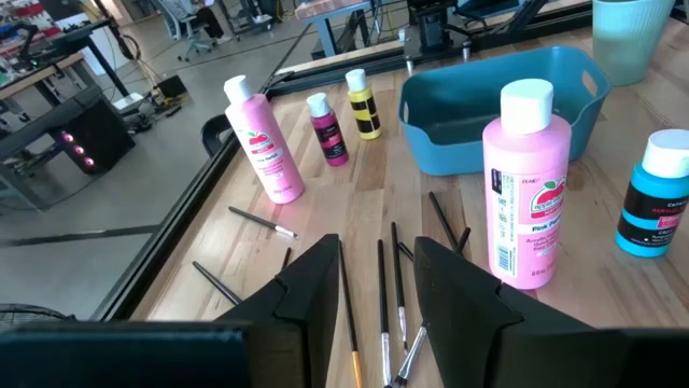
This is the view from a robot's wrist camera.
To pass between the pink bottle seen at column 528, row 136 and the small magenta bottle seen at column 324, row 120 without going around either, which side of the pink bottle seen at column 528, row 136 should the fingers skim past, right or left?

Left.

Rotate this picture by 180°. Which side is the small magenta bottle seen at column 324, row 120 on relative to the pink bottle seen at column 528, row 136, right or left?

Right.

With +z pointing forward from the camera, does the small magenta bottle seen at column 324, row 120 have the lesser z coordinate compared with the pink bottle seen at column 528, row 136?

No.

